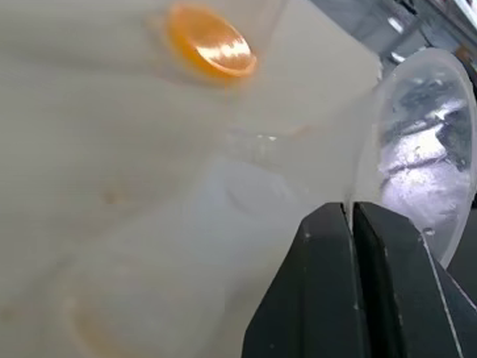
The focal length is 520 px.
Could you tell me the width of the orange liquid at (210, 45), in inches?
The real-world width of the orange liquid at (210, 45) is close to 3.7 in.
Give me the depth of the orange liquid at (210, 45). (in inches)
Measured from the camera, the orange liquid at (210, 45) is 18.7 in away.
